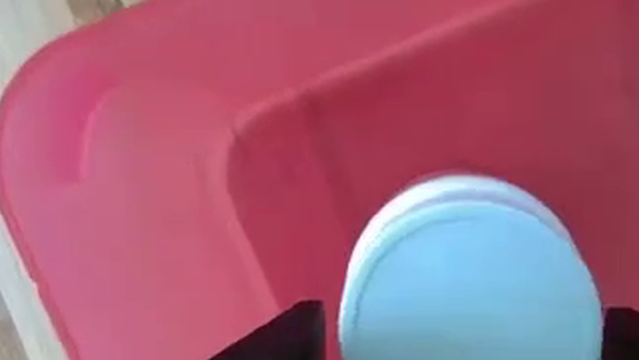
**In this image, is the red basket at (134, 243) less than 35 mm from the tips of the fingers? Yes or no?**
no

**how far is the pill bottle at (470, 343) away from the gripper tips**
Around 0.025 m to the pill bottle at (470, 343).

